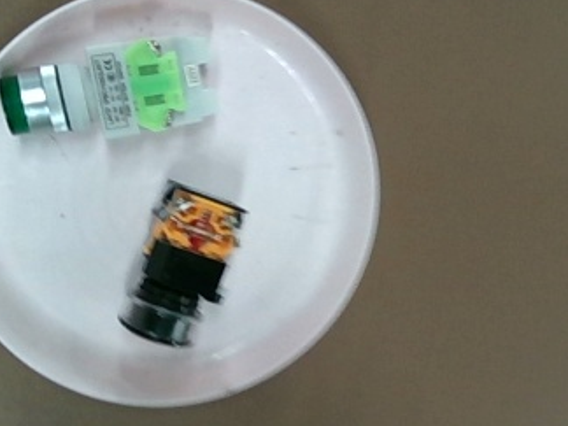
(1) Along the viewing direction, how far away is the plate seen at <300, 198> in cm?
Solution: 32.7 cm
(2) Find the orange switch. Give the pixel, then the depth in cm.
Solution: <188, 263>, 28.9 cm
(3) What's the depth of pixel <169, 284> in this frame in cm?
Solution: 28.9 cm
